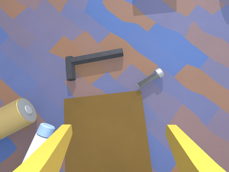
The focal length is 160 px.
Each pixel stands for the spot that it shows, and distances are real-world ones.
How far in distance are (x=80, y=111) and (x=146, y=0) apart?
0.458 ft

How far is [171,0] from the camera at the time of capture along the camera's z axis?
6.66 inches

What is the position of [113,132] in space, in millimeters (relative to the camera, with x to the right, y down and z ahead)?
(-1, 42, 142)

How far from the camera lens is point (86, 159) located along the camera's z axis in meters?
0.139

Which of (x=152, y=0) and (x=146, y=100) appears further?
(x=152, y=0)

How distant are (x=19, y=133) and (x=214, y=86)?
19.3cm

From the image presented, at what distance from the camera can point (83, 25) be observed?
174 millimetres

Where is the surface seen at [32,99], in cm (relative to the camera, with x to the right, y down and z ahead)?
(-8.4, 1.4, 16.0)

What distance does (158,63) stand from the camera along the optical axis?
0.509 feet

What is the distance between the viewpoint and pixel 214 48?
0.153 m

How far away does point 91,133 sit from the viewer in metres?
0.144

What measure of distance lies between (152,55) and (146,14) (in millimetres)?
47

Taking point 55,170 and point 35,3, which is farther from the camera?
point 35,3

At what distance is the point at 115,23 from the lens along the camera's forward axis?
0.558ft

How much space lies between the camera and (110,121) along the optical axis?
144 mm

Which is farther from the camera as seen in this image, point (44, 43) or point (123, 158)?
point (44, 43)

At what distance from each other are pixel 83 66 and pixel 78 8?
72 millimetres
